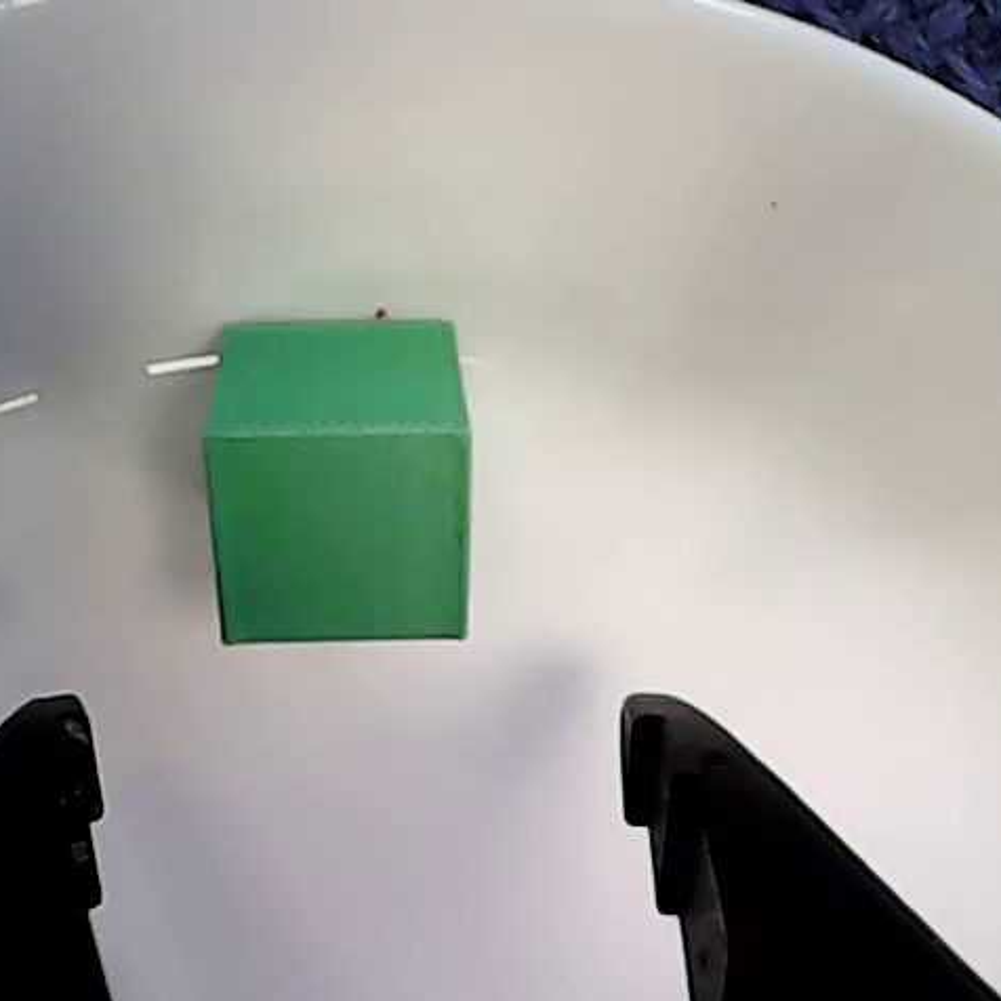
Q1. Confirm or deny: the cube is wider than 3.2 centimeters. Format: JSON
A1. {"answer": false}

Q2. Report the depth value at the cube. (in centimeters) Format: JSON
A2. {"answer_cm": 8.8}

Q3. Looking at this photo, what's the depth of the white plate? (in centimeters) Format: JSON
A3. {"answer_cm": 9.8}

